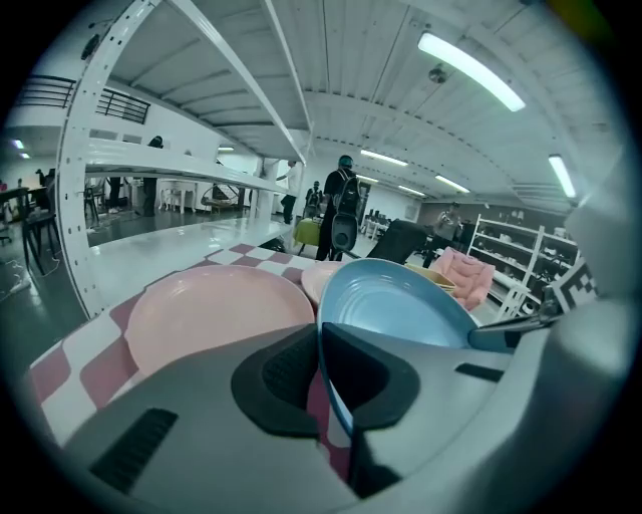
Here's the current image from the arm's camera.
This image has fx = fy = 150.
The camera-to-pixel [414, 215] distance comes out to 498 cm.
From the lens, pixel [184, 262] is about 47 cm away.
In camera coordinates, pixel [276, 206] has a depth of 533 cm.
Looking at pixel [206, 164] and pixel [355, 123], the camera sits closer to pixel [206, 164].
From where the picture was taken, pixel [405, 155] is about 334 cm away.
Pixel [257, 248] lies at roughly 50 cm from the camera.
